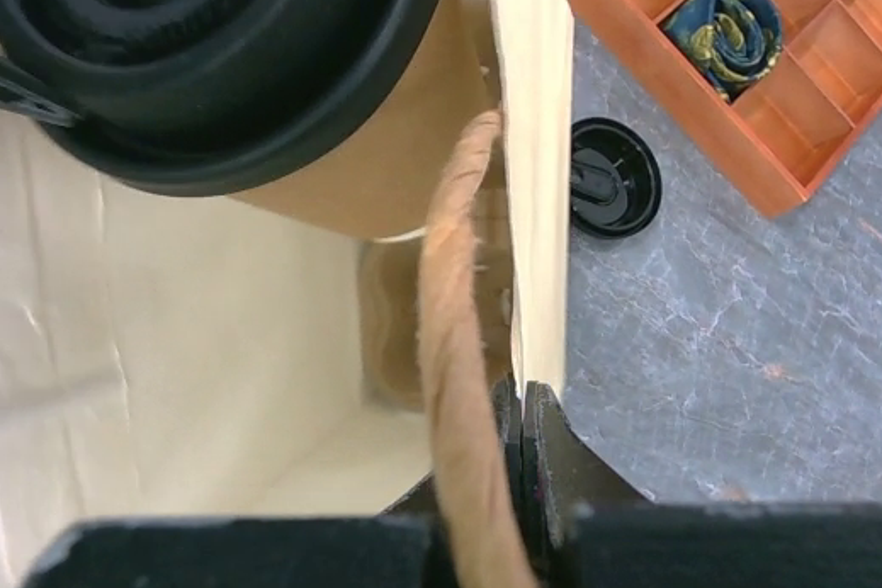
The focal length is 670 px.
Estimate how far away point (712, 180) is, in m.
0.530
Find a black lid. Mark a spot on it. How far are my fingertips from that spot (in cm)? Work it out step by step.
Where the fingertips would meet: at (525, 392), depth ≈ 14.9 cm
Black lid: at (614, 165), depth ≈ 49.8 cm
Ahead = object depth - fingertip depth = 49.8 - 14.9 = 34.9 cm
Right of the fingertips ≈ 6.2 cm
Down from the fingertips ≈ -12.1 cm
Total distance = sqrt(ahead^2 + right^2 + down^2) = sqrt(34.9^2 + 6.2^2 + (-12.1)^2) = 37.5 cm
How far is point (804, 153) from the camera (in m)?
0.561
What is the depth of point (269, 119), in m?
0.111
